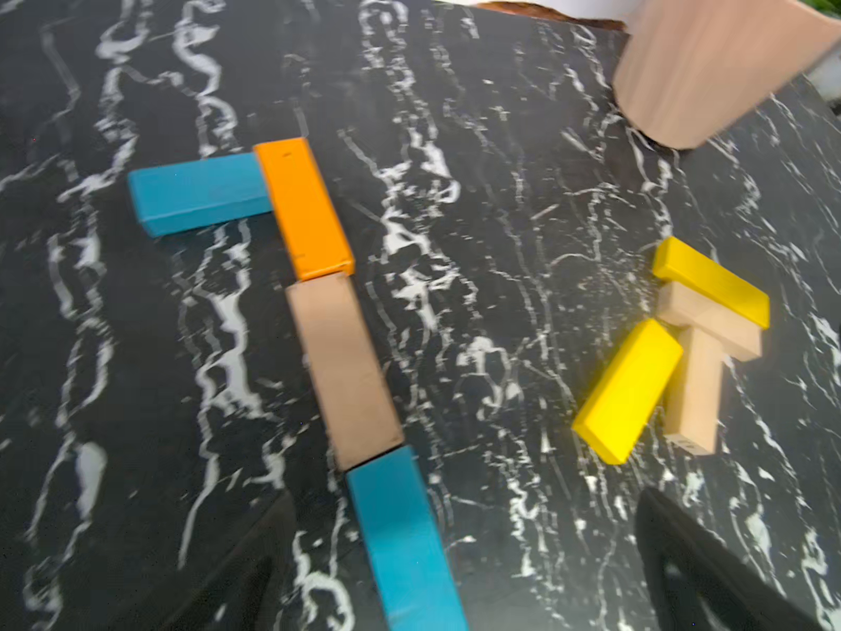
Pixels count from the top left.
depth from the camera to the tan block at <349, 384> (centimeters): 17.1
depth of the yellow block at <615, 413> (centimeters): 20.3
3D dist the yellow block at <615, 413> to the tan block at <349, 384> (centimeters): 14.7
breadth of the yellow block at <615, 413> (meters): 0.035
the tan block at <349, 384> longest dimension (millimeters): 89
